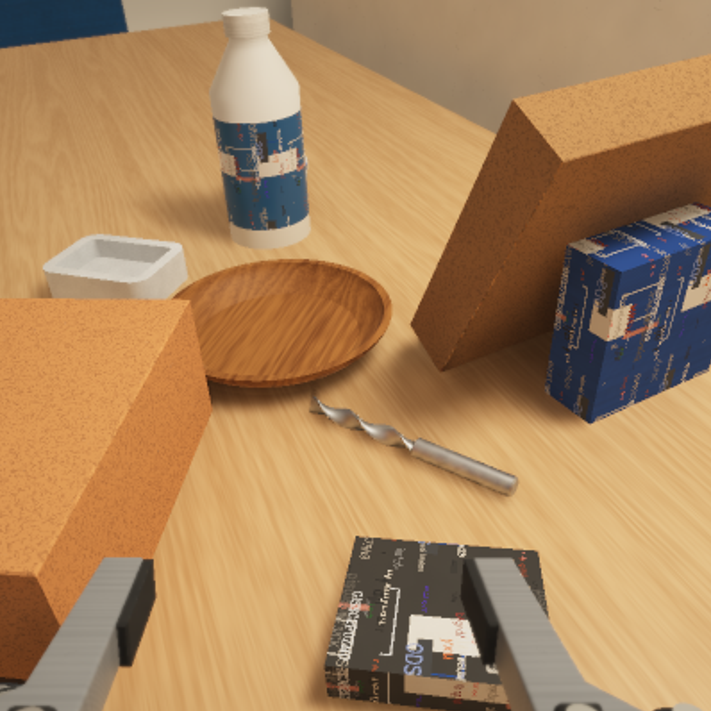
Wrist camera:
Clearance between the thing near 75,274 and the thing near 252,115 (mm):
53 mm
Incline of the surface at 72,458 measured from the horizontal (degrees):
0°
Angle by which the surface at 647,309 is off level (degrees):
90°
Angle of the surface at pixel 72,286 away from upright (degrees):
0°
